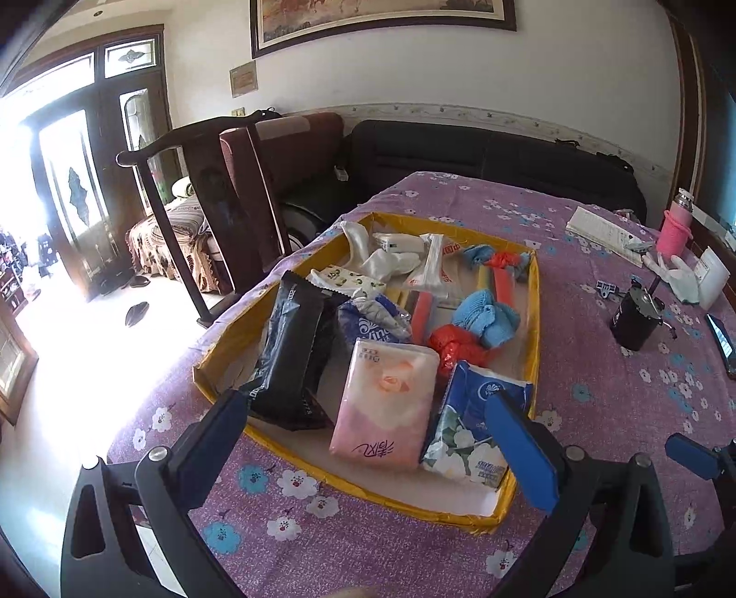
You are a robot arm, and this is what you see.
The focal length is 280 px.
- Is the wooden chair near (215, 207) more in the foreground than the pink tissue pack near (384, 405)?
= no
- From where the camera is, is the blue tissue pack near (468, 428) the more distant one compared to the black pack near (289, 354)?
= no
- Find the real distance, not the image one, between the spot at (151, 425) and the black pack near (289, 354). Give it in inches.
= 5.6
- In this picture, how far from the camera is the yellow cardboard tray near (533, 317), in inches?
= 8.9
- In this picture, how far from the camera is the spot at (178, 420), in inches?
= 7.0
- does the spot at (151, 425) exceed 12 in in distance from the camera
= no
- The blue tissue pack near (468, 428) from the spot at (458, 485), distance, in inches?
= 1.7
